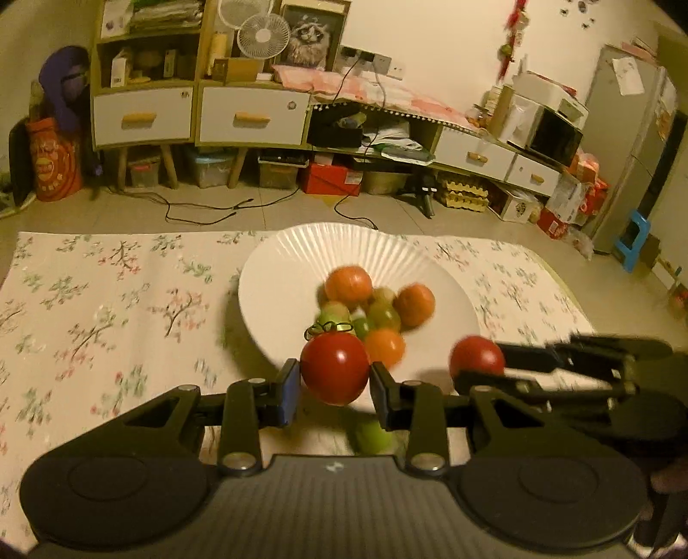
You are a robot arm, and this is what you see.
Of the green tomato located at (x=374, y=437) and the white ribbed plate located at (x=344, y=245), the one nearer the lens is the green tomato.
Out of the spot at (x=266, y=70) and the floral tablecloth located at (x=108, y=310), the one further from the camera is the spot at (x=266, y=70).
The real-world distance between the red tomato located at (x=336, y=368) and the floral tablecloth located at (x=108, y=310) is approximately 8.7 inches.
